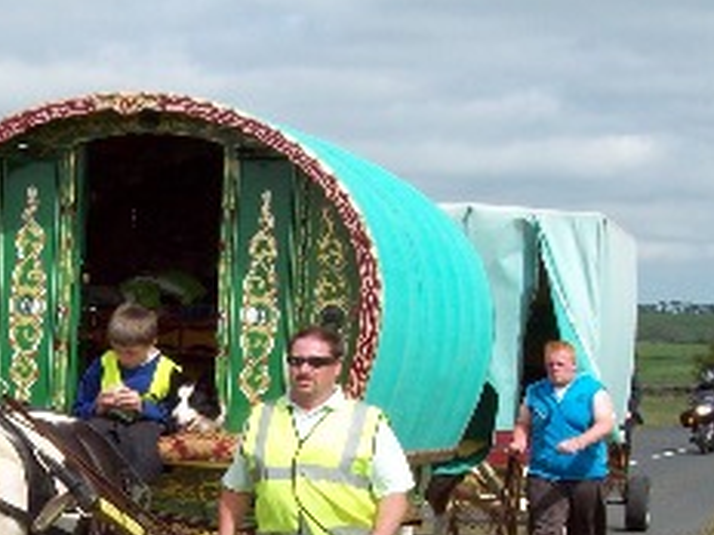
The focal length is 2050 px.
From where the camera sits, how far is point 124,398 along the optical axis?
371 inches

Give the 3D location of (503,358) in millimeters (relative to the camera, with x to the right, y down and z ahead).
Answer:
(1121, 703, 16022)

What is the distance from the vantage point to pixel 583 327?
55.1 ft

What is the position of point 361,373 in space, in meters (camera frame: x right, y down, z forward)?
(0.02, 0.50, 9.75)

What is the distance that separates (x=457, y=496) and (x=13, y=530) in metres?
9.35

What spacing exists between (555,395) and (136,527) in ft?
21.3

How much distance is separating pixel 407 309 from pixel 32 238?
2003 mm

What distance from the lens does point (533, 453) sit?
14.7 meters

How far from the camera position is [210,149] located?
1166cm

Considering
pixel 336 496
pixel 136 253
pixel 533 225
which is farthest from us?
pixel 533 225

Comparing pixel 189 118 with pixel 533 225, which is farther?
pixel 533 225

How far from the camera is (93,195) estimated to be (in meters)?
11.8

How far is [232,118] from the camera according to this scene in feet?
32.6

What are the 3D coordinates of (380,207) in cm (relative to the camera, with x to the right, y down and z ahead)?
(11, -30, 1057)

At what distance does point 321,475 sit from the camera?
8.53 metres

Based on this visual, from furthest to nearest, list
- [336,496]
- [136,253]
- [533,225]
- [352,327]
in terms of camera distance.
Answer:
[533,225] > [136,253] > [352,327] > [336,496]

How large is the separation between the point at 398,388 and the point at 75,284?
181 centimetres

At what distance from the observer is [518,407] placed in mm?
16464

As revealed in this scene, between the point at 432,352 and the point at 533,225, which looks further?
the point at 533,225

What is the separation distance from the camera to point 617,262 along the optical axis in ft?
60.9

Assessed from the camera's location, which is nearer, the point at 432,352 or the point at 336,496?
the point at 336,496

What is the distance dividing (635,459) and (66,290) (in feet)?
97.6

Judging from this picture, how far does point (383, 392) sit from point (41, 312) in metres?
1.94
